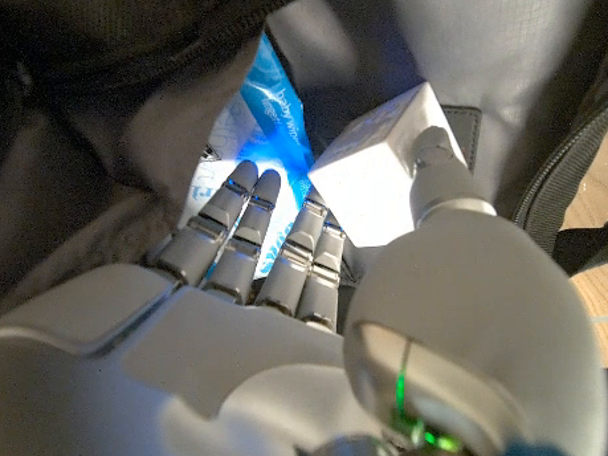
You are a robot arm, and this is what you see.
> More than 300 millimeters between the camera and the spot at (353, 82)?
no
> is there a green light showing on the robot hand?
Yes, there's a green glow near the base of the thumb.
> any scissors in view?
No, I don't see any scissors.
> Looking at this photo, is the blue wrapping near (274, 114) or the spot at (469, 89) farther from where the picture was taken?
the blue wrapping near (274, 114)
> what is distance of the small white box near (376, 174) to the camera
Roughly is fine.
around 117 millimeters
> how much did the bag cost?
Can't tell what the bag cost from a photo.
